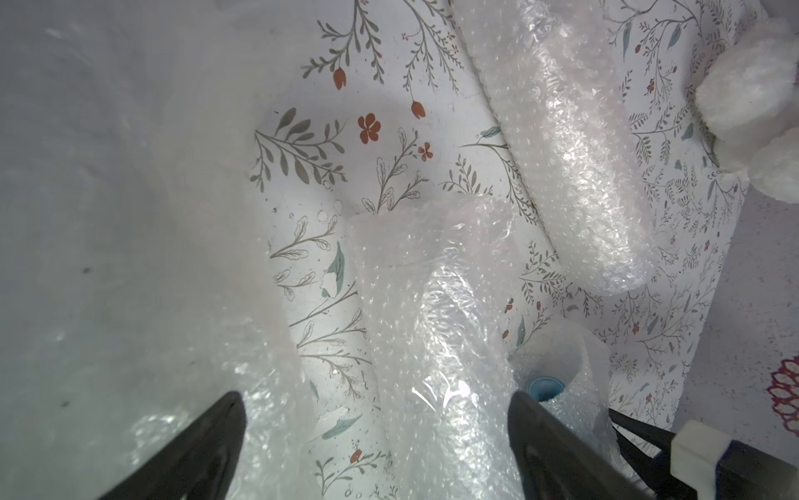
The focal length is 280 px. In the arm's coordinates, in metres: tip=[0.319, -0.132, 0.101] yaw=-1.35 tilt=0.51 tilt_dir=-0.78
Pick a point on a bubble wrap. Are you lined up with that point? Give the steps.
Bubble wrap: pixel (537, 44)
Spot straight below the gripper: (316, 303)
Error right in the picture ≈ 0.125 m
Error up in the picture ≈ 0.145 m
Picture right, in the arm's axes = (cos(yaw), sin(yaw)) = (cos(-1.35), sin(-1.35)) = (0.219, -0.976)
Picture up, in the arm's axes = (-sin(yaw), cos(yaw)) = (0.976, 0.219)
Move = error right · picture right + error up · picture up = 0.125 · (0.219, -0.976) + 0.145 · (0.976, 0.219) = (0.169, -0.090) m
Goal = tip + move = (0.319, -0.132) + (0.169, -0.090) = (0.488, -0.222) m
Length of the move = √(0.169² + (-0.090)²) = 0.191 m
Lined up (within 0.02 m)? 0.191 ≥ 0.02, so no
